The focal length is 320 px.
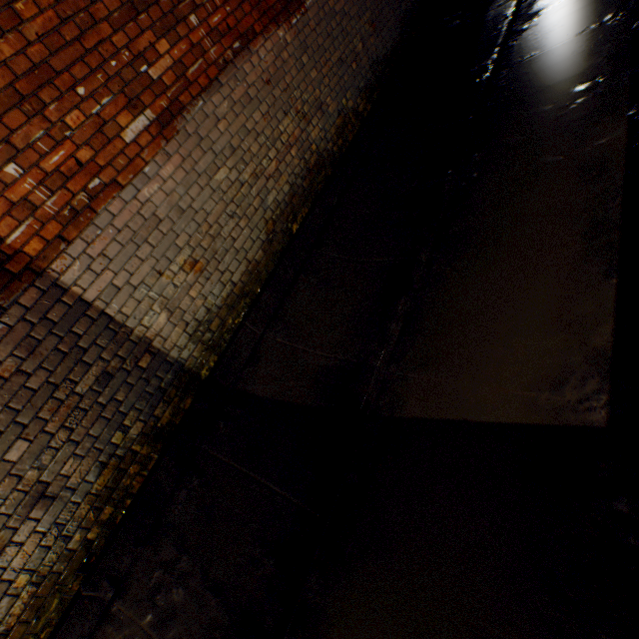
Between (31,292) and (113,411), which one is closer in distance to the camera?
(31,292)

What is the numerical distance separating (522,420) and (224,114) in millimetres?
3792

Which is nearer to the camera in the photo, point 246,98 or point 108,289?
point 108,289

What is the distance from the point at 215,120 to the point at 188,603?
14.0 ft

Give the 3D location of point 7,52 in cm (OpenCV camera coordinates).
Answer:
(-205, -175, 210)

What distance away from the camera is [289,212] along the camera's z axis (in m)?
3.95

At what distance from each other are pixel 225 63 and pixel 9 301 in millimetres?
2967

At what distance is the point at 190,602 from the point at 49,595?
1049 millimetres

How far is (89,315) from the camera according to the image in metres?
2.53

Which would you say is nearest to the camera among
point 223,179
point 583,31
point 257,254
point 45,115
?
point 45,115

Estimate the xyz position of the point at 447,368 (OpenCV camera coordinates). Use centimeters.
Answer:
(101, 39, 252)

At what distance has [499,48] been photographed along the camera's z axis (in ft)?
16.2

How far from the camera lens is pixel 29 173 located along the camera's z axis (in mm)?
2242

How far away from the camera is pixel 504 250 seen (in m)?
2.86

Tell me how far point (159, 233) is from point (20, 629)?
314cm

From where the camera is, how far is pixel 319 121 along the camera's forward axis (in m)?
4.29

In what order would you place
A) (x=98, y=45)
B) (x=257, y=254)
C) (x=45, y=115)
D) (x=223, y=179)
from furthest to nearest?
1. (x=257, y=254)
2. (x=223, y=179)
3. (x=98, y=45)
4. (x=45, y=115)

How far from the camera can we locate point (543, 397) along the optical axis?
6.64 ft

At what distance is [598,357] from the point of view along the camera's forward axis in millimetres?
1973

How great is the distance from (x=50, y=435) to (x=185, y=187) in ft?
7.68

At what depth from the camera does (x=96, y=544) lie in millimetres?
2605

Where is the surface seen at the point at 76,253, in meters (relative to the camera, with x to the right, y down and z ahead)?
(-1.87, -0.51, 2.46)

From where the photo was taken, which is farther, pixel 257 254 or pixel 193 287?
pixel 257 254
